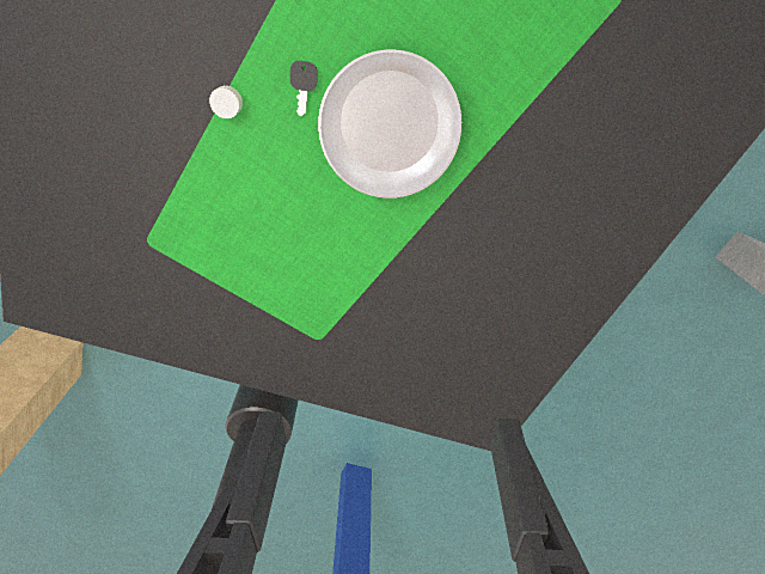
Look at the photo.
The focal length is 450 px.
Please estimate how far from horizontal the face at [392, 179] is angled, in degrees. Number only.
40
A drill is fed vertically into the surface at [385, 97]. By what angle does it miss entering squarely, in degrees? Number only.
0
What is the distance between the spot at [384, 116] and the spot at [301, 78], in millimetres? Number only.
79
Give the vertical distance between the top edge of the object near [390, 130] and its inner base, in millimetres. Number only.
22
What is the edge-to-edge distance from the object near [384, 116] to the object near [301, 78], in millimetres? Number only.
17
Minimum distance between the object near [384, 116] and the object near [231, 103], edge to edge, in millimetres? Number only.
72
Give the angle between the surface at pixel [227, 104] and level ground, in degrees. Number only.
0
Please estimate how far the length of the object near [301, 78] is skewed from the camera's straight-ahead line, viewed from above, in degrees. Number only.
11
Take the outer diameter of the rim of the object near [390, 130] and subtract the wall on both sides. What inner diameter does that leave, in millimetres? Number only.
122
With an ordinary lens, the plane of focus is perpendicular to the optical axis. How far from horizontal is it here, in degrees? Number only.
32
